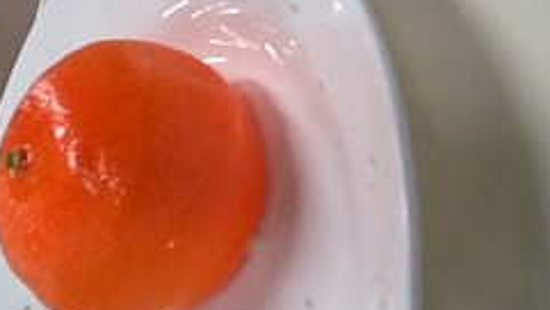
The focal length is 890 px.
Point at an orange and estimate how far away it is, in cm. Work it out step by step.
Pixel: (131, 162)
Opposite edges: (0, 143), (254, 227)
Size in the image = √((254 - 0)² + (227 - 143)²) = 268 px
Physical size ≈ 5.5 cm
Distance from the camera = focal length · physical size / size in the image = 890 · 5.5 / 268 = 18.3 cm
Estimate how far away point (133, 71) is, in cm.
17.6
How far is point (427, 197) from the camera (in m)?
0.196
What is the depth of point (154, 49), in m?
0.187
